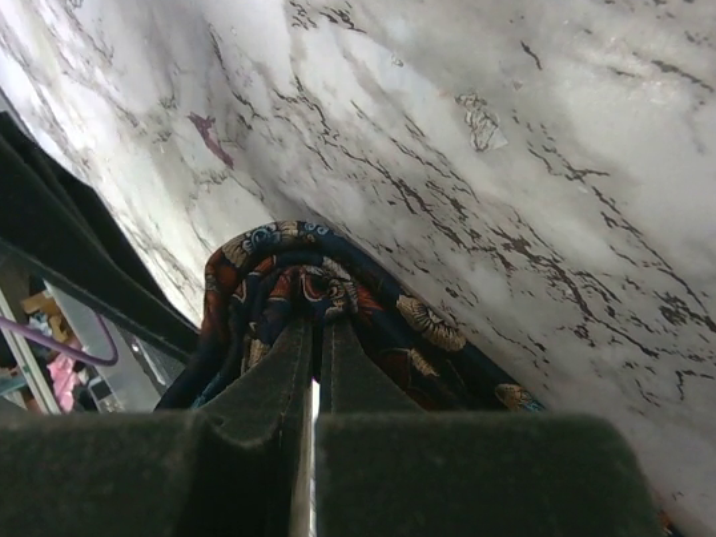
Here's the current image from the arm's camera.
I want the depth gap: how far behind the surface at (676, 230) is the surface at (132, 108), in mm? No need to be exact. About 148 millimetres
Given the surface at (361, 366) and the surface at (5, 286), return the one farther from the camera. The surface at (5, 286)
Give the depth of the surface at (145, 330) relative to the camera. In mm, please. No need to be exact. About 117 millimetres
What depth would a depth sensor at the camera report for the surface at (209, 340), in mm? No need to be exact. About 127 millimetres
In three-dimensional space, how far apart are the surface at (676, 230) and the surface at (209, 340), in mm? No need to be exact. About 99 millimetres
Estimate how far from the lens the surface at (603, 231) is. In mm, please. No need to be exact. About 82 millimetres
